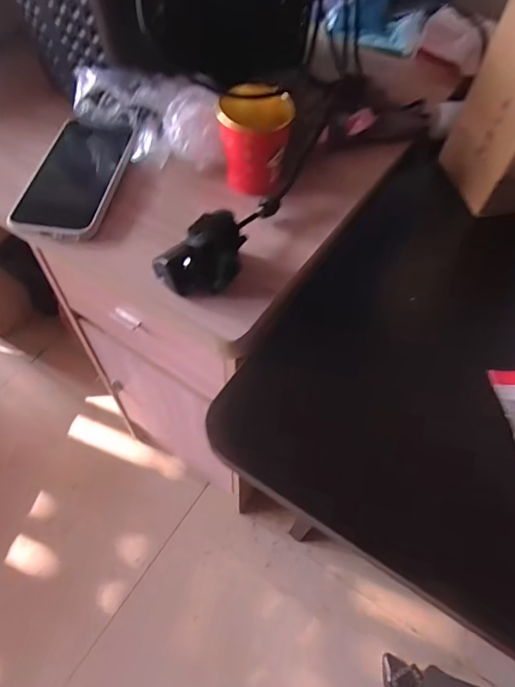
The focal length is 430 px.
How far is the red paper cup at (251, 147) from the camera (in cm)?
39.4
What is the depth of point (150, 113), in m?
0.39
